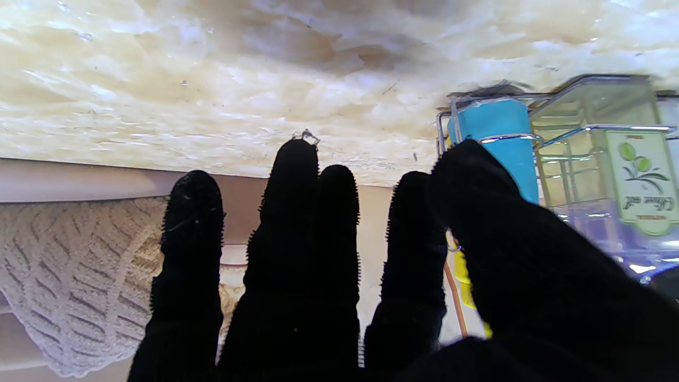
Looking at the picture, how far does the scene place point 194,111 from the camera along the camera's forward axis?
0.660 ft

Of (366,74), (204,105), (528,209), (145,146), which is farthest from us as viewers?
(145,146)

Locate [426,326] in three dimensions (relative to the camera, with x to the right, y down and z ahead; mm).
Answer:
(37, 51, 108)

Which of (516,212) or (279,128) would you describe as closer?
(516,212)

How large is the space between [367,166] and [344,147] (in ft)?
0.27

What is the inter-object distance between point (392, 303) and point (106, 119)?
0.23 metres

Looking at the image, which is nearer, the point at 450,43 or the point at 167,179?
the point at 450,43

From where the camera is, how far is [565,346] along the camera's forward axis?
4.7 centimetres

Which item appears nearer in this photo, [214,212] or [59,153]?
[214,212]

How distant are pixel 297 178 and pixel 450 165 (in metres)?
0.05

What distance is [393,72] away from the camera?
0.16m

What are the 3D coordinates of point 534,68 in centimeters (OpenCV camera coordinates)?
(11.1, -6.5, 15.3)

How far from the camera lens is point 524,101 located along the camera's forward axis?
17.9 centimetres

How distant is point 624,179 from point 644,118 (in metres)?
0.04

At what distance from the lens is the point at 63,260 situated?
0.934 ft

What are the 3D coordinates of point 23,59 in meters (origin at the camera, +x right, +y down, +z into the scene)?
(-0.152, -0.065, 0.141)

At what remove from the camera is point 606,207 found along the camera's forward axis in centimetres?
14.6

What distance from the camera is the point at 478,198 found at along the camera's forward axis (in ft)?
0.22

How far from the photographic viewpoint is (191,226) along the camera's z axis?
101mm

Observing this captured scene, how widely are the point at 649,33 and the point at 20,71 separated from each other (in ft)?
1.01

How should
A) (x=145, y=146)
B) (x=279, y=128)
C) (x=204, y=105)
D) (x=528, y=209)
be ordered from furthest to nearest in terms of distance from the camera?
(x=145, y=146), (x=279, y=128), (x=204, y=105), (x=528, y=209)

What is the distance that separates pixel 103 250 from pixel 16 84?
0.639 ft

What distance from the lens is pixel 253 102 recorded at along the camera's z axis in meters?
0.19
